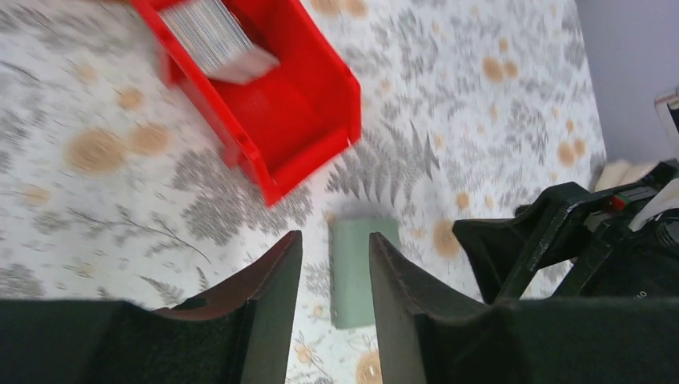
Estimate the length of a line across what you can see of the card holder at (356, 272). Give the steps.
Real span ≈ 11.2 cm
Opposite edges: (364, 217), (367, 325)
Span in the image = √((367 − 364)² + (325 − 217)²) = 108 px
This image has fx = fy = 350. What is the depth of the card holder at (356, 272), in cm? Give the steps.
Distance = focal length × real span ÷ span in the image = 350 × 11.2 ÷ 108 = 36.3 cm
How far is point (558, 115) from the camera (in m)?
0.546
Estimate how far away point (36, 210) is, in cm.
25.9
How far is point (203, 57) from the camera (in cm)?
25.2
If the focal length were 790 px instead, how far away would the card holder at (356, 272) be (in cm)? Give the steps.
Distance = focal length × real span ÷ span in the image = 790 × 11.2 ÷ 108 = 81.9 cm
